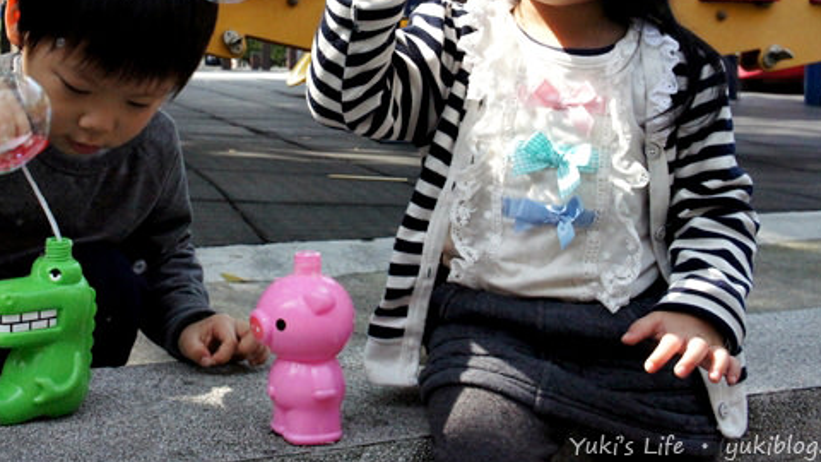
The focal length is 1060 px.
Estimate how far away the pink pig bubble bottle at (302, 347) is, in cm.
142.8
